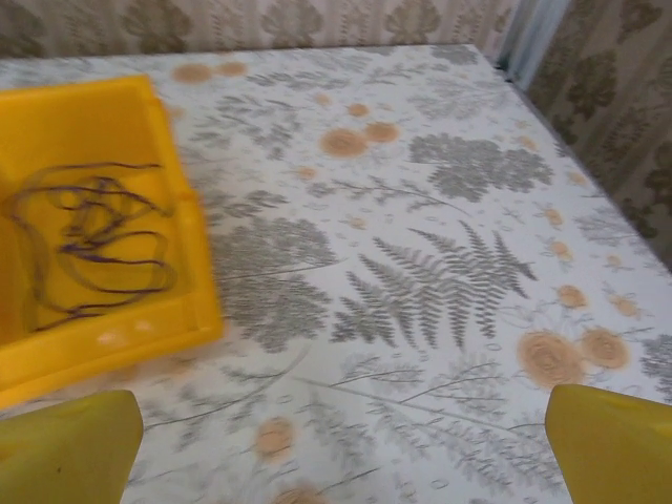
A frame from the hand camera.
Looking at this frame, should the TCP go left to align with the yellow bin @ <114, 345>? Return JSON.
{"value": true}
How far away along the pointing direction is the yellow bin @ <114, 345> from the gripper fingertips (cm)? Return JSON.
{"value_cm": 9.2}
